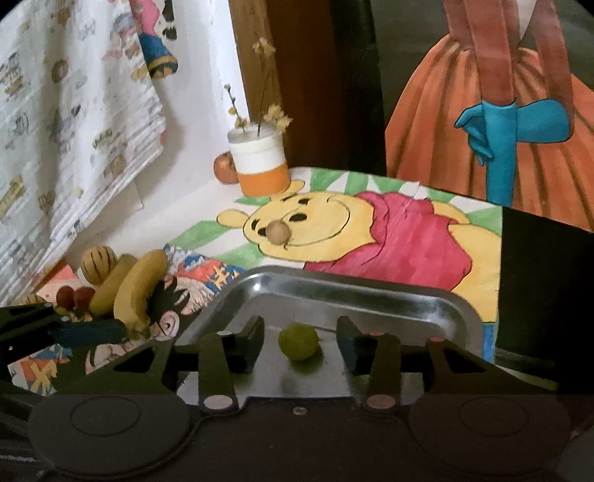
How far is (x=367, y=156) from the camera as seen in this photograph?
0.622m

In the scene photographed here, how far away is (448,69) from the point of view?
1.273ft

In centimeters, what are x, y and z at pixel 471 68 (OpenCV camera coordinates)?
(32.4, -35.4, 35.9)

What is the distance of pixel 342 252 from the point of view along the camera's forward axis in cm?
28.2

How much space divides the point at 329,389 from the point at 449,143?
538mm

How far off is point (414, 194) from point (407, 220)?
6.4 centimetres

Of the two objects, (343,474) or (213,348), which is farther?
(213,348)

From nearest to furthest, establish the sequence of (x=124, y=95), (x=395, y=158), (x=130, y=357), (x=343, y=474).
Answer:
(x=343, y=474) → (x=130, y=357) → (x=124, y=95) → (x=395, y=158)

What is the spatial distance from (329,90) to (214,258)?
44.2 centimetres

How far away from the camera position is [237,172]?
40.9 centimetres

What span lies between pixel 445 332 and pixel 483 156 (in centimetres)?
47.0

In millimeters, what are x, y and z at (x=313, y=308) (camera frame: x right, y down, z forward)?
(11, 42, 216)

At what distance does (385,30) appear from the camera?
1.326ft

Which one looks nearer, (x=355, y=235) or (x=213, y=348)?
(x=213, y=348)

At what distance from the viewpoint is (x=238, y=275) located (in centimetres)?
24.9

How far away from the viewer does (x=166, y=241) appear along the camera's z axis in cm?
35.7

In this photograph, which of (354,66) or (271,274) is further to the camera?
(354,66)

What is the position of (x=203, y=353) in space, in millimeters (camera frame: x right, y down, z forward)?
(-29, 30, 78)

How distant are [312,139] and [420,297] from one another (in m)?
0.428

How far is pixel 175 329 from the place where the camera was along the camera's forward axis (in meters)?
0.227

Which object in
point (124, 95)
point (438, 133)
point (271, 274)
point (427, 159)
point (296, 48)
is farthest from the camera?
point (427, 159)

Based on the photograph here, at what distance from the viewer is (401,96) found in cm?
48.4
